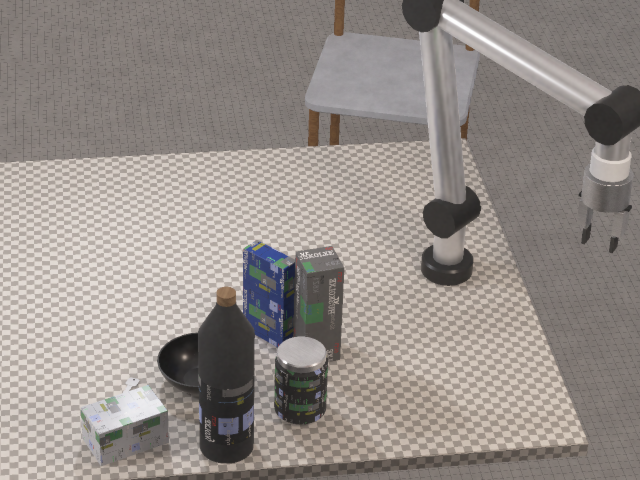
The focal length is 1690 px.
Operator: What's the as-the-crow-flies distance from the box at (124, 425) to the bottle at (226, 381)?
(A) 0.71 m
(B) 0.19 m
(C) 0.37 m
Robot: B
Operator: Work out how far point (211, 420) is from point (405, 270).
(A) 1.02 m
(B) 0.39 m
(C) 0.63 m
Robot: C
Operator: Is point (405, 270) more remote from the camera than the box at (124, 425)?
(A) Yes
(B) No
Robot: A
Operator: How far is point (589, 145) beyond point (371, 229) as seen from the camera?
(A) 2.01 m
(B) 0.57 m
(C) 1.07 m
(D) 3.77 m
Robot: A
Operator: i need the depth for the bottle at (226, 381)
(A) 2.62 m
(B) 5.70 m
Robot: A
